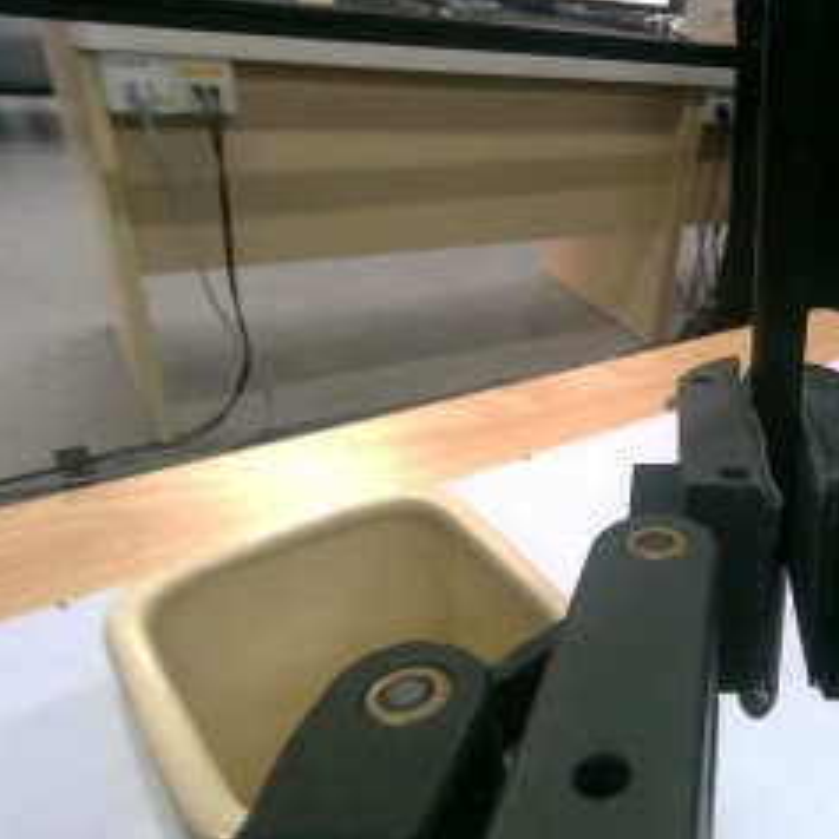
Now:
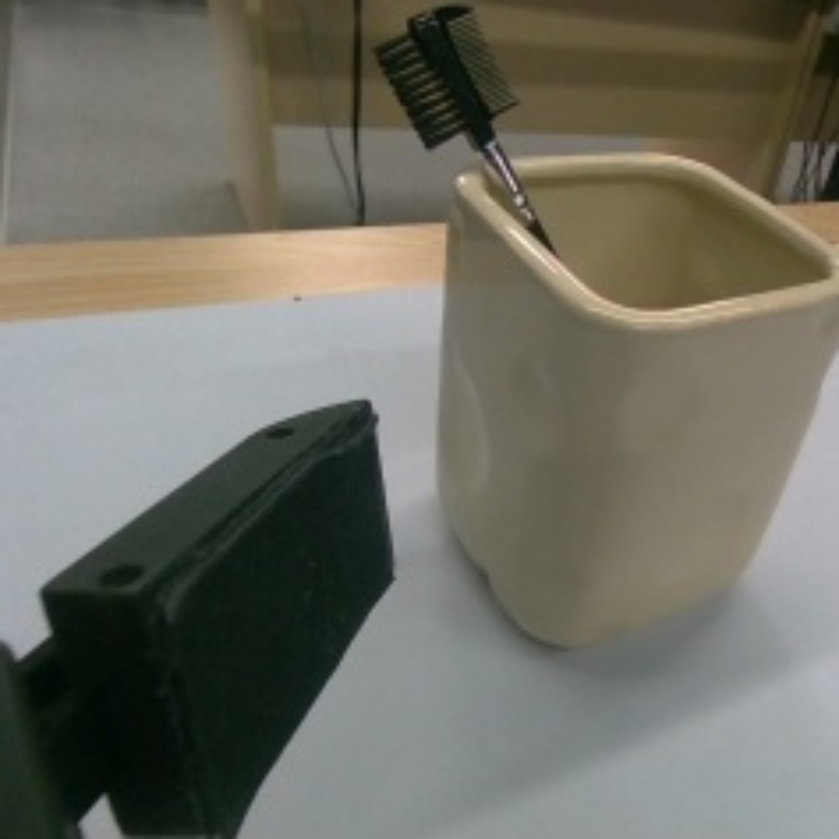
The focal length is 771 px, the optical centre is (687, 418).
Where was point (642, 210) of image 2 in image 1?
[387, 542]
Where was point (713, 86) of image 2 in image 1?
[599, 184]
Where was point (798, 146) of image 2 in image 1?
[691, 230]
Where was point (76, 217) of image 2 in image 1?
out of view
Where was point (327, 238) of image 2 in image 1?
[128, 488]
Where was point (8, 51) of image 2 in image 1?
out of view
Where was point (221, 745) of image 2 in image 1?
on the gripper
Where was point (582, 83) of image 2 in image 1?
[466, 196]
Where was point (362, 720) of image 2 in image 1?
out of view
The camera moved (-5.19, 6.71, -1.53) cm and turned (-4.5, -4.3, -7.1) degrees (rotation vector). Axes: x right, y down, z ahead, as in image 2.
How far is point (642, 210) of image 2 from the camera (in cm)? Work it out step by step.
In image 1: (387, 542)
Lens distortion: small
With the camera's turn undone = (387, 542) rotated by (4.5, 4.3, 7.1) degrees = (445, 445)
Parallax in y = 445 - 210 = 235 px
Pixels from centre = 445 - 418 = 27 px
Depth = (focal length · move down - pixels from centre · move ahead) / parallax = (771 · 6.71 - 27 · (-1.53)) / 235 = (5173.41 - (-41.31)) / 235 = 5214.72 / 235 = 22.2 cm
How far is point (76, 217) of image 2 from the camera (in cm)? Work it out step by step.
In image 1: out of view, so can't triangulate
Depth by eye ≈ 163.1 cm
